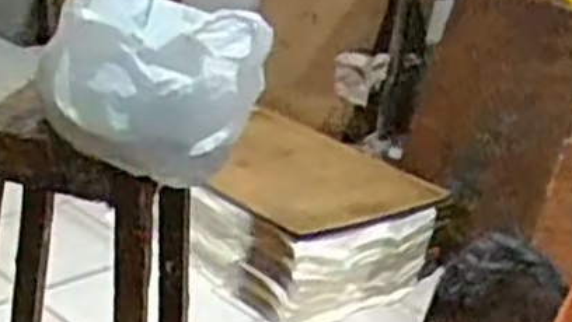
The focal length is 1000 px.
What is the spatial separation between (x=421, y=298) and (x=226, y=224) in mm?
650

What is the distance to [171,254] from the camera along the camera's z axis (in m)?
1.707

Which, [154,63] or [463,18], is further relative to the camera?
[463,18]

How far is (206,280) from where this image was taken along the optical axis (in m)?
2.452

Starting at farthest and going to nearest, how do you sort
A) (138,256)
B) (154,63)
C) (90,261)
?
(90,261)
(138,256)
(154,63)

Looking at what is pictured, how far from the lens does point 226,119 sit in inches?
54.10

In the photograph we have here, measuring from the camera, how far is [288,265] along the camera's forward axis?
248.5cm

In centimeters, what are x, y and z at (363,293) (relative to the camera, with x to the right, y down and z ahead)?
(20.2, 34.6, 263.8)

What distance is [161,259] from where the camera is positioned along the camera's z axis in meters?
1.692

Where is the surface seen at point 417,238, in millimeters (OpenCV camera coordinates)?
(358, 213, 2778)

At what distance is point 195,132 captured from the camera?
136.1 cm

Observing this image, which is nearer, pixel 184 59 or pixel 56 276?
pixel 184 59

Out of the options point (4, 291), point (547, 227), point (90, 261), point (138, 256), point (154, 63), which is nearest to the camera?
point (154, 63)

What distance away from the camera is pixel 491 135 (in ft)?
9.326

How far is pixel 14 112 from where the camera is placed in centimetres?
145.2

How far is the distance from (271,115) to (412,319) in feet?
2.310

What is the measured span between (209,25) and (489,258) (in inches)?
18.92

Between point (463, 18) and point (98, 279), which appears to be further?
point (463, 18)

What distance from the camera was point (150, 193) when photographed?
1422 mm

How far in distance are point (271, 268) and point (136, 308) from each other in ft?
2.780

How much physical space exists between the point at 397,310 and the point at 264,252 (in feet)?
1.703

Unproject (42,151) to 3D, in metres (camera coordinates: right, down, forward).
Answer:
(-0.324, -0.012, 1.326)

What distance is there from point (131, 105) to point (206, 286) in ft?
4.065
